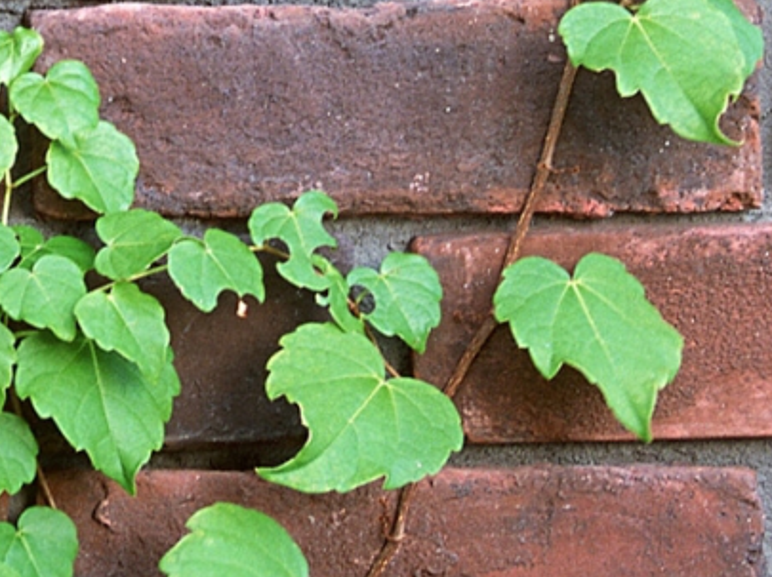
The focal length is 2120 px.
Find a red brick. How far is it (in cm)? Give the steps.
Position in the image: (384, 111)
Opposite edges: (52, 54), (755, 157)
Apparent span = sqrt((755 - 52)^2 + (157 - 54)^2) = 711 px
Actual span ≈ 21.0 cm
Distance from the camera = focal length * actual span / apparent span = 2120 * 21.0 / 711 = 62.6 cm
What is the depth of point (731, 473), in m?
0.63
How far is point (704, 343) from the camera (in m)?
0.63
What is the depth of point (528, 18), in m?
0.63
